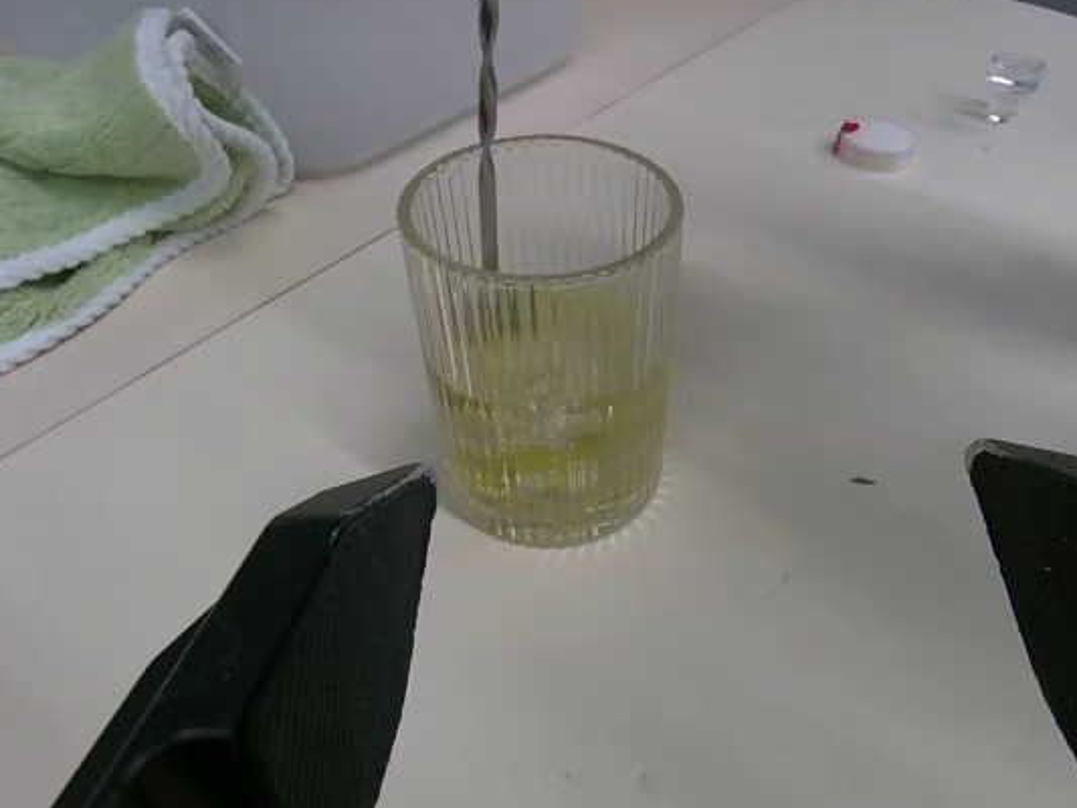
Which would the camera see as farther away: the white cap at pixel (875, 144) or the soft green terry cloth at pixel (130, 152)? It's the white cap.
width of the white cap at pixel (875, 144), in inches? roughly 1.5 inches
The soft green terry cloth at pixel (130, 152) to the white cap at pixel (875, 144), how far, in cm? They're about 32.3 centimetres apart.
